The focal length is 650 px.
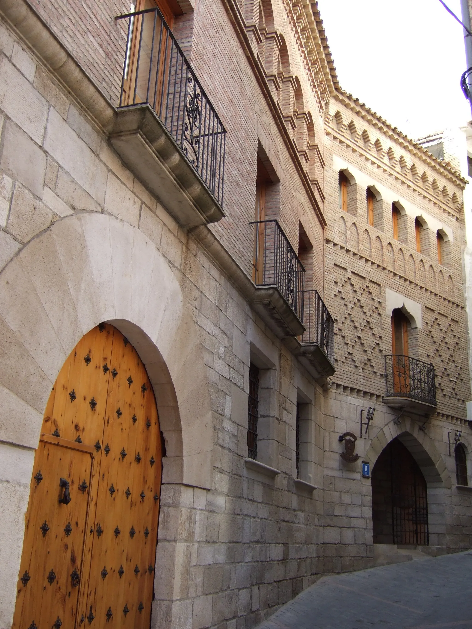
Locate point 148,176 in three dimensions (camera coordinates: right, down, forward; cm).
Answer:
(-65, -102, 477)

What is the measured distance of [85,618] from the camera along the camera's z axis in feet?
13.8

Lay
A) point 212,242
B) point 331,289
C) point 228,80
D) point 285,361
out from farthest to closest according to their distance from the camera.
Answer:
point 331,289
point 285,361
point 228,80
point 212,242

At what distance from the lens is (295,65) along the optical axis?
11.1 meters

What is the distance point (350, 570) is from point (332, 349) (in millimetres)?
3689

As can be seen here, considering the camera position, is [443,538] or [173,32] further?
[443,538]

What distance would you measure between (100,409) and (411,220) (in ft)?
39.4

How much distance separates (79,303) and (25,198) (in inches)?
28.3

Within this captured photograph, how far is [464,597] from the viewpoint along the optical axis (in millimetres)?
8828

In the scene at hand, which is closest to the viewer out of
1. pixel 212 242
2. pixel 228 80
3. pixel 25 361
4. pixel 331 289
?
pixel 25 361

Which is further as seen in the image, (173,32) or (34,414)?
(173,32)

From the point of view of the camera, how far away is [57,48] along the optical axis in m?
3.65

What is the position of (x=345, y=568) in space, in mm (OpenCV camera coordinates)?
(1812, 4199, 10664)

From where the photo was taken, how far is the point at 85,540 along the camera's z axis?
423 centimetres

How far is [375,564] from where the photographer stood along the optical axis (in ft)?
37.6

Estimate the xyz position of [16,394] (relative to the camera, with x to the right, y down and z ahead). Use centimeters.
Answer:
(-111, 41, 327)

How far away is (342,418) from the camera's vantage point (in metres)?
11.6

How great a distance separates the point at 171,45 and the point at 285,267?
360 cm

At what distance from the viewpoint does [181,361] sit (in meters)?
5.28

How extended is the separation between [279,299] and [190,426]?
7.65 ft

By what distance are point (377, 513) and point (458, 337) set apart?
462 centimetres

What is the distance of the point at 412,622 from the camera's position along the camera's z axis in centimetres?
755
